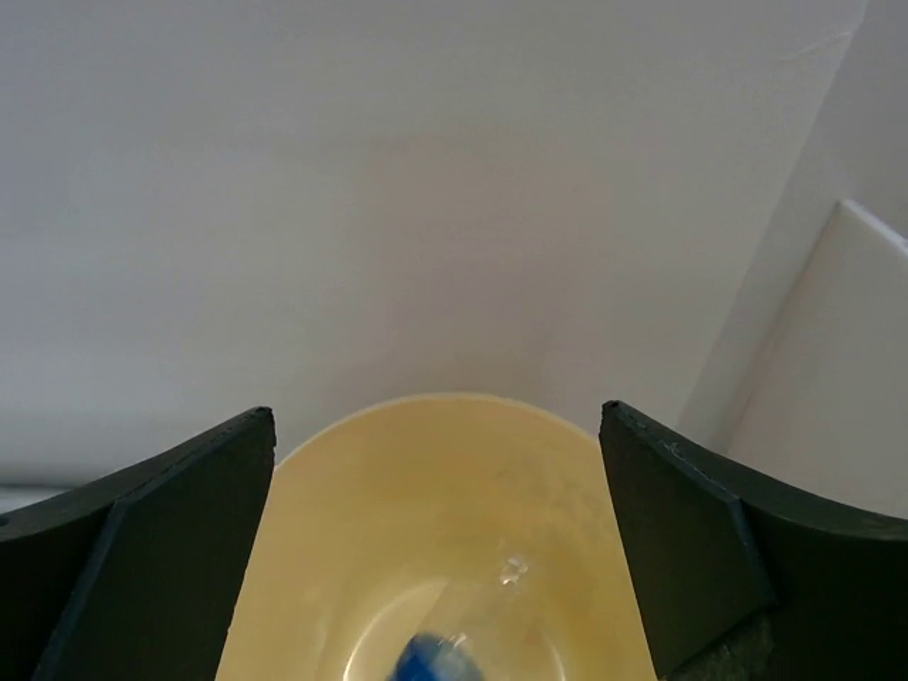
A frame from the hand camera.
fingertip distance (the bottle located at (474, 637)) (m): 0.289
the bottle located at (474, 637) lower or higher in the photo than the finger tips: lower
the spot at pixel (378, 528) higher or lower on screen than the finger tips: lower
